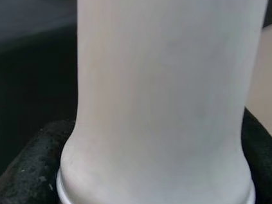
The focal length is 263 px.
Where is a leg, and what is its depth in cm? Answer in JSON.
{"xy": [162, 78], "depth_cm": 5.4}
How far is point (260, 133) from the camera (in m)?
0.068
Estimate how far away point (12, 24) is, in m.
0.206
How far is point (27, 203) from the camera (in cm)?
5.4
